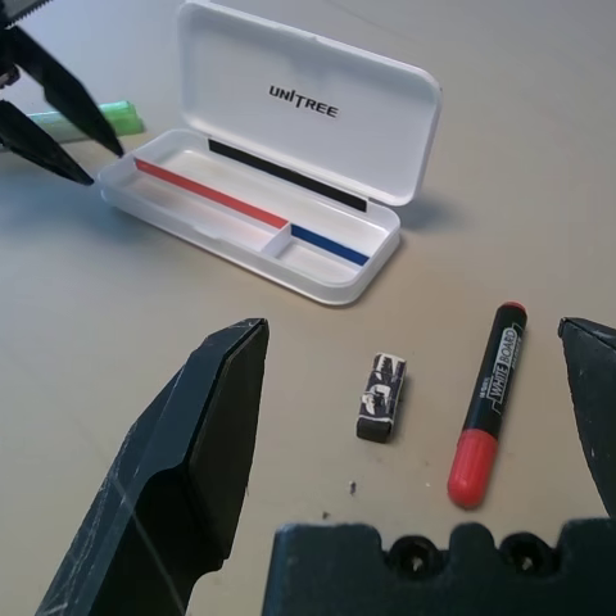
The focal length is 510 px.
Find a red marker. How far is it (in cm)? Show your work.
Position in the image: (478, 443)
Edge pixels: (471, 400), (505, 409)
Size in pixels = sqrt((505 - 471)^2 + (409 - 400)^2) = 35 px
Physical size ≈ 1.6 cm
Depth = focal length * physical size / size in pixels = 510 * 1.6 / 35 = 23.3 cm
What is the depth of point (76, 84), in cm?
32.2
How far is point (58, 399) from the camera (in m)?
0.23
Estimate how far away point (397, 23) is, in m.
0.64
